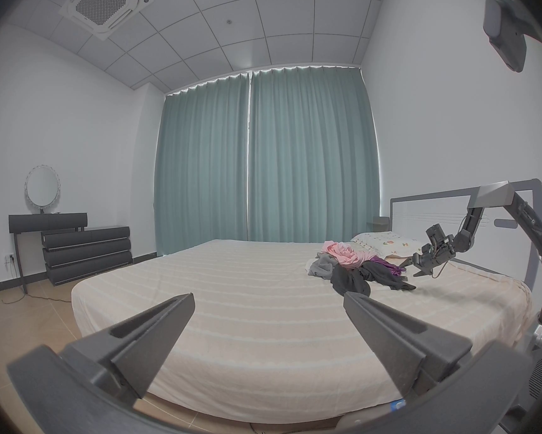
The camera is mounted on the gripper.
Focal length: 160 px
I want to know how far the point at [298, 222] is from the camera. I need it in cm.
Approximately 198.7 cm.

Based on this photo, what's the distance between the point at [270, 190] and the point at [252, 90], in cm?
Approximately 153.0 cm.

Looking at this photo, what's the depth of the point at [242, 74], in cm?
Approximately 202.6 cm.

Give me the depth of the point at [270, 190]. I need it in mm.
Approximately 2022 mm.

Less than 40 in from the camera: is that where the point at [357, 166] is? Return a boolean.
False

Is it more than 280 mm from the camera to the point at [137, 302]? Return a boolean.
True

